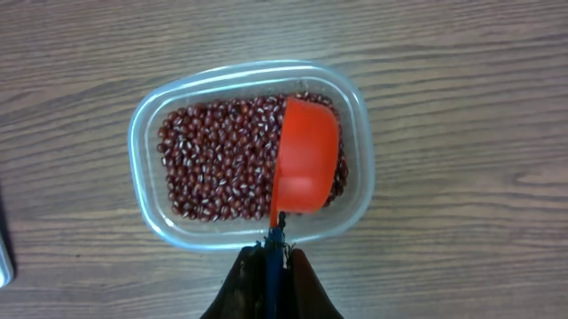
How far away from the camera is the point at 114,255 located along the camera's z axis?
27.6cm

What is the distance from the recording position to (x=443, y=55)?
24.1 centimetres

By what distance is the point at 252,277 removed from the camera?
0.226 feet

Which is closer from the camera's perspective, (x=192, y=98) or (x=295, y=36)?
(x=192, y=98)

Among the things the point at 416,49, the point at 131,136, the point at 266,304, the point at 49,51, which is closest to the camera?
the point at 266,304

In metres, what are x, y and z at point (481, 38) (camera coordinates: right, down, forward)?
(0.167, -0.100, 0.238)

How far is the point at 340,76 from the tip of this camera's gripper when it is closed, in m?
0.125

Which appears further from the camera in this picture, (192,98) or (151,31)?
(151,31)

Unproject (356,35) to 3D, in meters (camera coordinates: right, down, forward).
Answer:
(0.064, -0.105, 0.244)

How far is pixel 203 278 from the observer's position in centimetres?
27.2

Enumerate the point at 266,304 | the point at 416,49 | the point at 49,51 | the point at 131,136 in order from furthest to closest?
the point at 49,51, the point at 416,49, the point at 131,136, the point at 266,304

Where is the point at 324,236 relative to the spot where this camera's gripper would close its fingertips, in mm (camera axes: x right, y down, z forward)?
(28, 16, 92)

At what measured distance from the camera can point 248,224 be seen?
21.5cm

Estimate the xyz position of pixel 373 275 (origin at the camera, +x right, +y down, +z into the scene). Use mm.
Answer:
(83, 107, 261)

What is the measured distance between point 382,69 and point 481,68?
0.268 feet

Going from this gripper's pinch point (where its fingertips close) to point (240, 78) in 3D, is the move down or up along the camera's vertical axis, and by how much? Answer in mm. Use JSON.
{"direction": "up", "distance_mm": 85}

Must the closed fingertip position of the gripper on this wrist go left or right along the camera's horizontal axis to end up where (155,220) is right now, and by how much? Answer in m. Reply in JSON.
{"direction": "left", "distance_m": 0.085}

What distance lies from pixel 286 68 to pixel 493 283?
0.859 feet

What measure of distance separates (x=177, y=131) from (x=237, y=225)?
8.2cm

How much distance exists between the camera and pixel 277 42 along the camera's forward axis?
0.249 m

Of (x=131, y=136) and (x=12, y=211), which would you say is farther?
(x=12, y=211)

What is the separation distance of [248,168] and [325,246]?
0.359ft

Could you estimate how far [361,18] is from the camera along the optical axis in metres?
0.243

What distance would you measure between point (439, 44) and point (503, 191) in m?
0.138

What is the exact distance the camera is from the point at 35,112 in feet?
0.881

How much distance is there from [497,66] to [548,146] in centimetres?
8.1

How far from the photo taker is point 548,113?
0.239m
